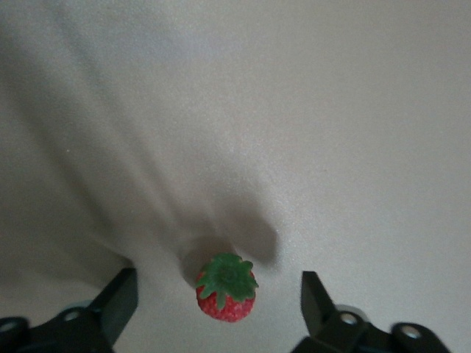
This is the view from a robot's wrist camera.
**Tell me how wide the small red strawberry is. Measure in cm. Round it.**
Around 3 cm

